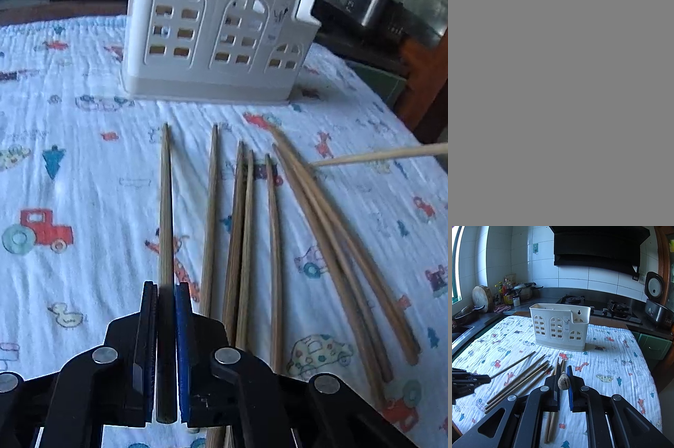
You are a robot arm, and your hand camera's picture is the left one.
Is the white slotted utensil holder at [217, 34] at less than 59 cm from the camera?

Yep.

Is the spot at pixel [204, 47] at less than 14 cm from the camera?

Nope.

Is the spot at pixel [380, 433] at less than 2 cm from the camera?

Nope.

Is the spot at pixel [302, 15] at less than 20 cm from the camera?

Nope.

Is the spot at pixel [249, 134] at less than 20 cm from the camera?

Nope.

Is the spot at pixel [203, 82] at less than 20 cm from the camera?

Nope.

